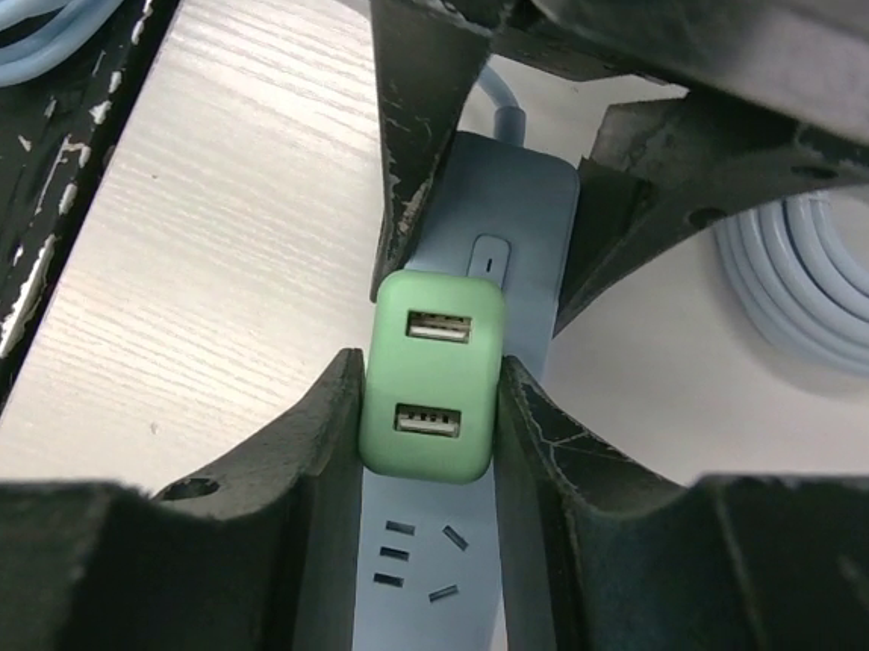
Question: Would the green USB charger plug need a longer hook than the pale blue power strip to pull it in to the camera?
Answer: no

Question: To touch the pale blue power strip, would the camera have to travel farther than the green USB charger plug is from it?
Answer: yes

